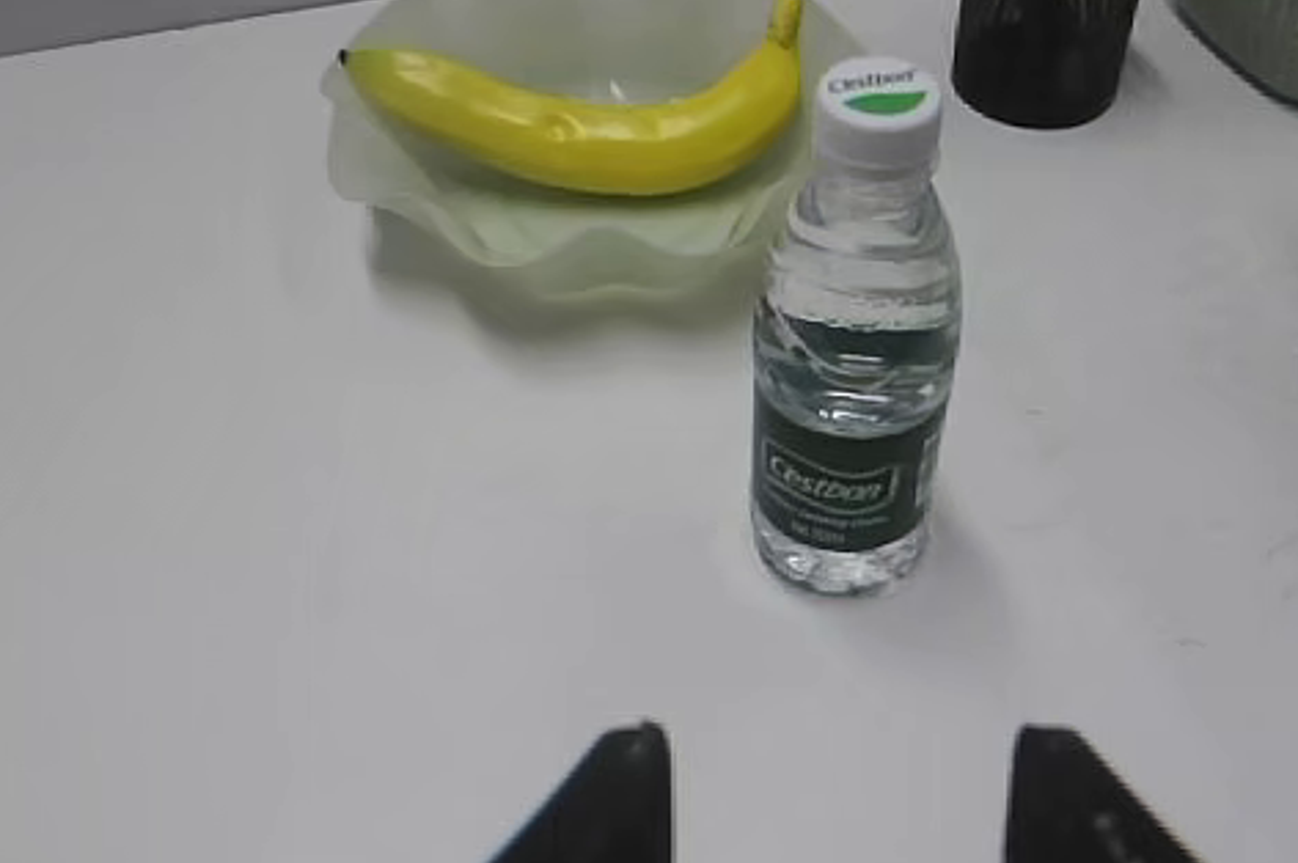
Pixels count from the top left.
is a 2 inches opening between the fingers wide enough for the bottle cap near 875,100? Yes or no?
Yes.
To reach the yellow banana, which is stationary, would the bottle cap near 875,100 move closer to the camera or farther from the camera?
Farther.
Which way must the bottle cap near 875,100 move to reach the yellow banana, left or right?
Left.
